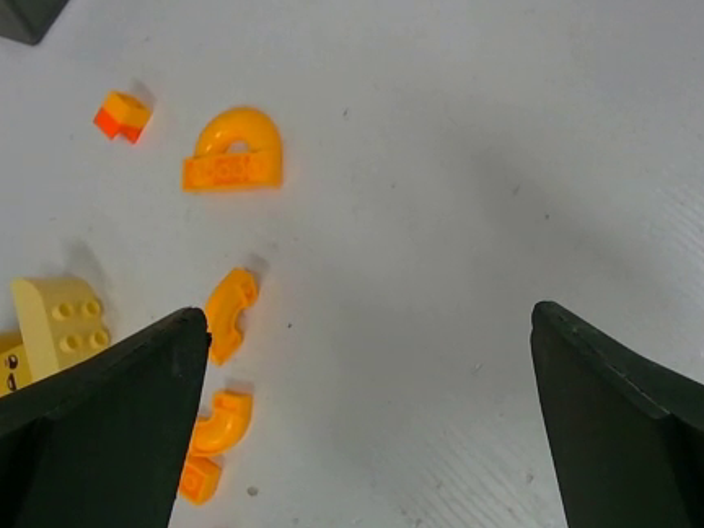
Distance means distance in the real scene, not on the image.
The distance from pixel 502,259 to pixel 343,82 is 10.3 cm.
Between pixel 180,336 and pixel 594,286, the greater distance from the camera belongs to pixel 594,286.
From where the picture was taken, pixel 690,118 is about 21.5 cm away.
